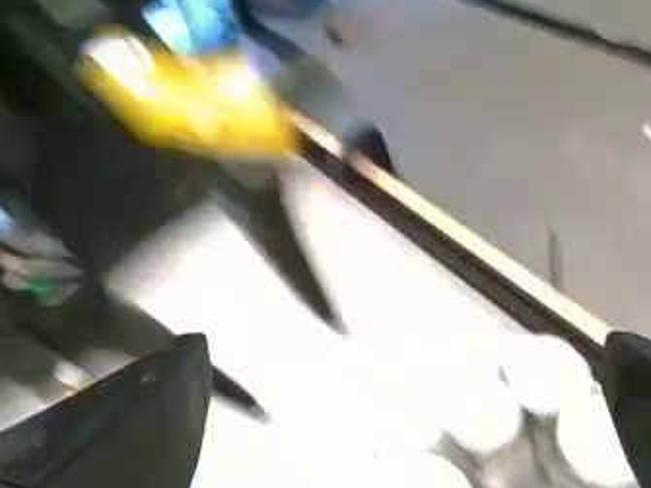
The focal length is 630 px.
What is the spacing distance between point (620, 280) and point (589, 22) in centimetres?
116.1

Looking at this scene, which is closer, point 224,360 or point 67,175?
point 67,175

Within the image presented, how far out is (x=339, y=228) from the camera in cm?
67.3

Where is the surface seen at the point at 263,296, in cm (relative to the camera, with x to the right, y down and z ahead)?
(-6.2, 5.3, 64.4)

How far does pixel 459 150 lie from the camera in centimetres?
198.0

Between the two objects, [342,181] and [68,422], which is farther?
[342,181]

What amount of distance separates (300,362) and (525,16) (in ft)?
7.147

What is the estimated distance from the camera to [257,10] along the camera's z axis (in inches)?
121.69

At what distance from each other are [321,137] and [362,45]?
6.421 ft

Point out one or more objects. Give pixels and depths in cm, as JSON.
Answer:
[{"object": "white-topped jars", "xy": [517, 453], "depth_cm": 37.8}]

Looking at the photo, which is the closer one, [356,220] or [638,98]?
[356,220]

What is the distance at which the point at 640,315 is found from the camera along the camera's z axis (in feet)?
4.664

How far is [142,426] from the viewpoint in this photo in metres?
0.080

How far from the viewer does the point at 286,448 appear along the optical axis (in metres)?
0.524

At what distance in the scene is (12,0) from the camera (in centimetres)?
16.8

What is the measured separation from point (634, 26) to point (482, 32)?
1.743 feet

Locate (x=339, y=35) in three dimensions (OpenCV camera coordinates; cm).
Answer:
(6.2, -88.3, 269.2)

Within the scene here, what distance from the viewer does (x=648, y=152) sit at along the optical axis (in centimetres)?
173.6
